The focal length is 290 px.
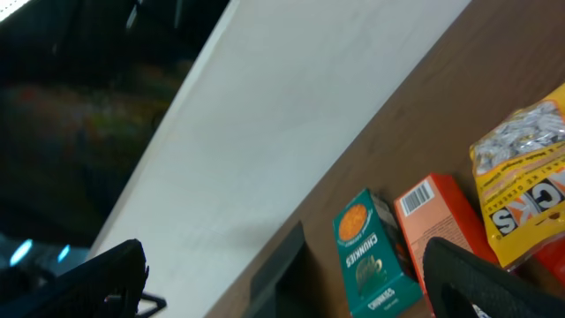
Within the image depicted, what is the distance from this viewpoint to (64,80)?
99.6cm

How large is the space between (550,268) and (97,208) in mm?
1274

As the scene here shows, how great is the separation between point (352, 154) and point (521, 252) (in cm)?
40.7

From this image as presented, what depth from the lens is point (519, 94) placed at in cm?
33.0

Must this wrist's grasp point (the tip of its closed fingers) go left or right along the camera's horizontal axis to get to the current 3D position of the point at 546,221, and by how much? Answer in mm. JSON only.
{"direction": "right", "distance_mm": 188}

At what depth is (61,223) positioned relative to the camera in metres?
1.11

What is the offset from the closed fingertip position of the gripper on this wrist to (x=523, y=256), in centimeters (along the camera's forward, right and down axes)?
(11.2, 17.7, 3.7)

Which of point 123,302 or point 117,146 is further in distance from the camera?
point 117,146

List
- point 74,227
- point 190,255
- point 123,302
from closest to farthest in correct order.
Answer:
1. point 123,302
2. point 190,255
3. point 74,227

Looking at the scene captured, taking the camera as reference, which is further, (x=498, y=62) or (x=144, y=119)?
(x=144, y=119)

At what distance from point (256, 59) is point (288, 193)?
316 millimetres

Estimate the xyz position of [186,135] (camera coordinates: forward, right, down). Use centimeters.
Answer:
(65.1, -21.2, -5.0)

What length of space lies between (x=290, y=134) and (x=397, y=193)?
28.9cm

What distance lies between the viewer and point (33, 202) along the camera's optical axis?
1.09 meters

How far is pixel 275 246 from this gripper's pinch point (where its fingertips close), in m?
0.61

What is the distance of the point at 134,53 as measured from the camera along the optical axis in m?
0.99

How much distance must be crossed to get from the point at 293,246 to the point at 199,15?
0.81 m

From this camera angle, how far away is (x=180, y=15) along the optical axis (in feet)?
3.14

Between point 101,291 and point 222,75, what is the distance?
0.57 m

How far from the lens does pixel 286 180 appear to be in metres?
0.68

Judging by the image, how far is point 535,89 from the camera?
1.041 ft

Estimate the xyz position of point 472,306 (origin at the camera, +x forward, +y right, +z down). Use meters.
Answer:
(0.075, 0.051, 0.039)

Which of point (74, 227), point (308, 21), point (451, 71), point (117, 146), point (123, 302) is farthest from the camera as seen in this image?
point (74, 227)

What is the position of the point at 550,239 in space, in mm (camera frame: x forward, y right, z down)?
(193, 184, 56)

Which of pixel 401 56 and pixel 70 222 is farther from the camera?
pixel 70 222

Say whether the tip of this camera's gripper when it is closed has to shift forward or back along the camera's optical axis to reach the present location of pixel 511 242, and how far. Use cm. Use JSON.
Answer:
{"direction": "forward", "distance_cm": 12.4}

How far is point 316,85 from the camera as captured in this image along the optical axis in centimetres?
60.0
